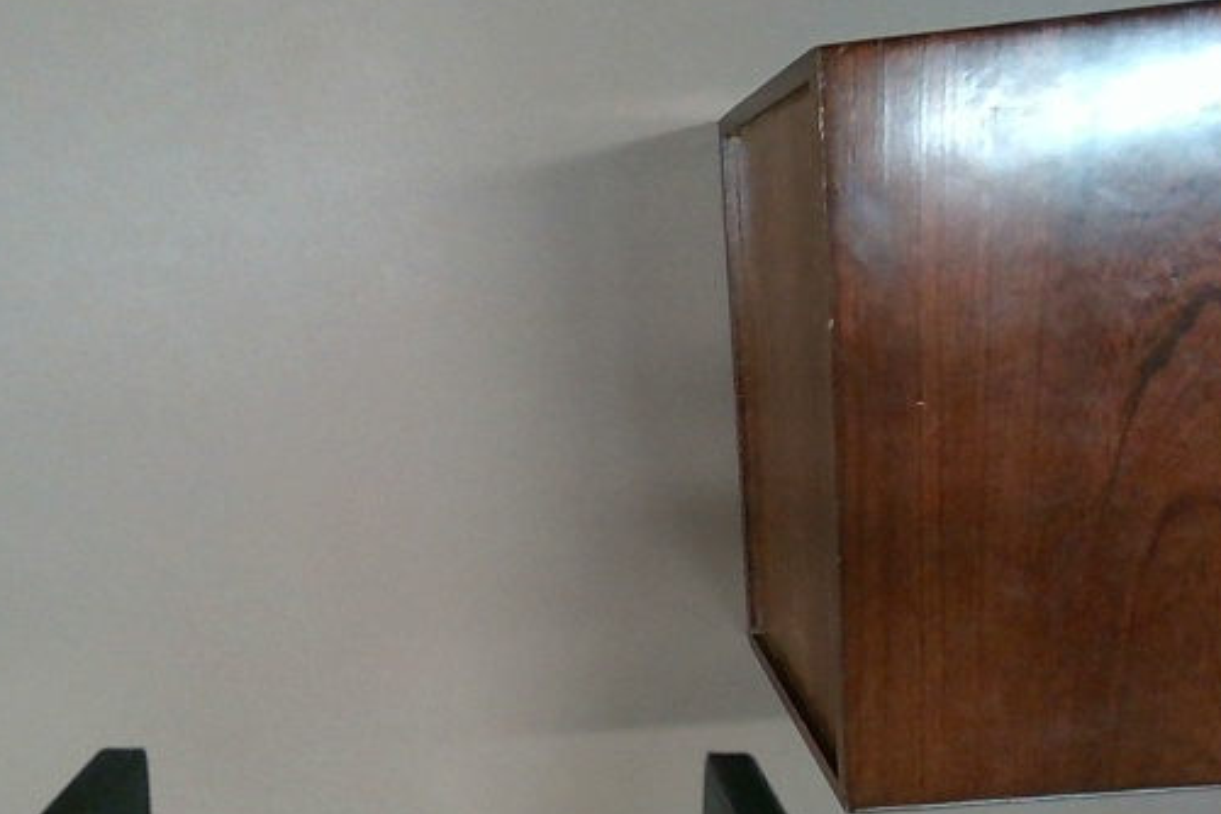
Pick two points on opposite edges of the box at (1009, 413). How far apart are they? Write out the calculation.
Real size ≈ 33.8 cm
Edge pixels: (985, 29), (1033, 796)
Size in the image = √((1033 − 985)² + (796 − 29)²) = 769 px
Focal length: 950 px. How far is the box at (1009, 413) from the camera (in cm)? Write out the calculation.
Depth = focal length × real size ÷ size in the image = 950 × 33.8 ÷ 769 = 41.8 cm
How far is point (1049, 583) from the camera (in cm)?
41.5
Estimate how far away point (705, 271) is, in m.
0.602
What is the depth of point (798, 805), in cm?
66.8
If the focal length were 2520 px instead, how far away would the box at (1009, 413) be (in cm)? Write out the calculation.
Depth = focal length × real size ÷ size in the image = 2520 × 33.8 ÷ 769 = 110.8 cm
